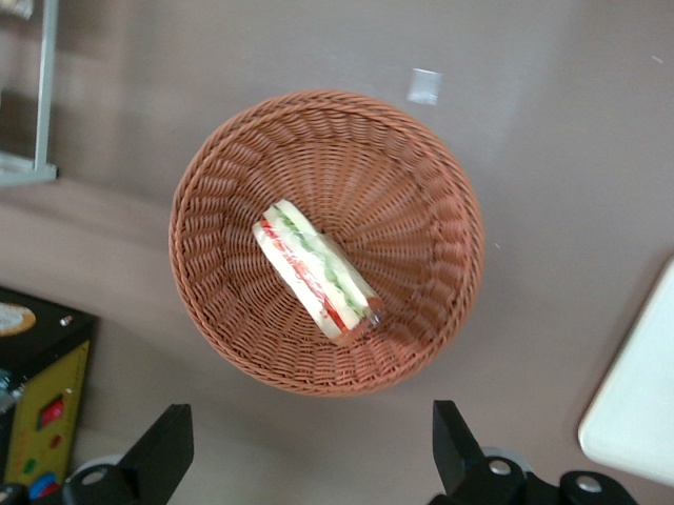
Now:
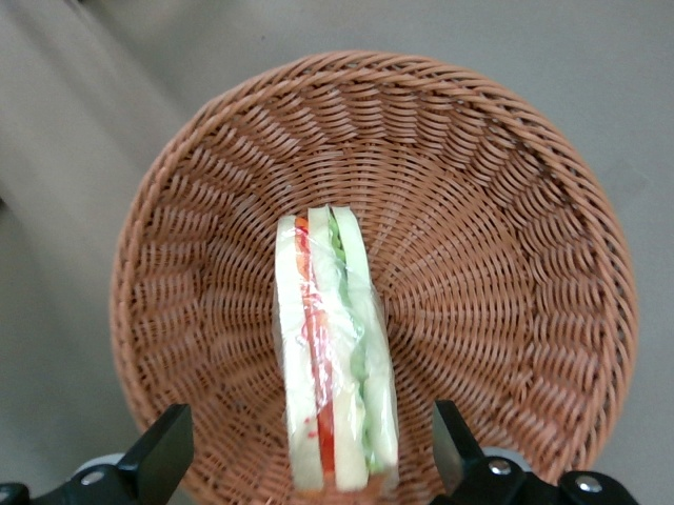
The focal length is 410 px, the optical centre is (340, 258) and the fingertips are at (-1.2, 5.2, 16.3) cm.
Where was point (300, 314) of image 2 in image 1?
[291, 268]
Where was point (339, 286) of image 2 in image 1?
[301, 244]
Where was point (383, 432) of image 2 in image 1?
[356, 296]
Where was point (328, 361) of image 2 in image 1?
[315, 282]
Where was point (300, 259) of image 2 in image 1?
[275, 242]
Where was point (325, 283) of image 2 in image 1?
[293, 246]
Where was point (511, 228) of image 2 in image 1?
[406, 172]
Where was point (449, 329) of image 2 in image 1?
[385, 245]
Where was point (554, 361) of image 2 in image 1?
[447, 250]
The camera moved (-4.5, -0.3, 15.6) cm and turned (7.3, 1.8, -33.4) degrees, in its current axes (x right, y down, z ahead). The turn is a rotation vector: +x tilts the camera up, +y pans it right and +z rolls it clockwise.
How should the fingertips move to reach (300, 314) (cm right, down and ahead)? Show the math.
In image 1: (291, 268)
Lens distortion: small
With the camera's turn undone = (291, 268) rotated by (-7.3, -1.8, 33.4) degrees = (266, 285)
Disparity in x = 266 - 300 = -34 px
Pixels from centre = 266 - 340 = -74 px
Depth = (focal length * move right - pixels from centre * move ahead) / disparity = (410 * (-4.5) - (-74) * 15.6) / (-34) = (-1845 - (-1154.4)) / (-34) = -690.6 / (-34) = 20.3 cm
Right of the camera = (x - centre x) * depth / focal length = (300 - 340) * 20.3 / 410 = -2.0 cm
Down from the camera = (y - centre y) * depth / focal length = (314 - 258) * 20.3 / 410 = 2.8 cm
From the fingertips = (right, down, depth) - fingertips = (-2.0, 2.8, 20.3) - (-1.2, 5.2, 16.3) = (-0.8, -2.4, 4.0) cm
Between the fingers? no
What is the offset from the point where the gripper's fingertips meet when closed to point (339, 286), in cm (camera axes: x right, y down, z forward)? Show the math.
In image 1: (301, 244)
Lens distortion: small
With the camera's turn undone = (301, 244) rotated by (-7.3, -1.8, 33.4) degrees = (288, 271)
Disparity in x = 288 - 339 = -51 px
Pixels from centre = 288 - 340 = -52 px
Depth = (focal length * move right - pixels from centre * move ahead) / disparity = (410 * (-4.5) - (-52) * 15.6) / (-51) = (-1845 - (-811.2)) / (-51) = -1033.8 / (-51) = 20.3 cm
Right of the camera = (x - centre x) * depth / focal length = (339 - 340) * 20.3 / 410 = 0.0 cm
Down from the camera = (y - centre y) * depth / focal length = (286 - 258) * 20.3 / 410 = 1.4 cm
From the fingertips = (right, down, depth) - fingertips = (0.0, 1.4, 20.3) - (-1.2, 5.2, 16.3) = (1.2, -3.8, 4.0) cm
Between the fingers? no
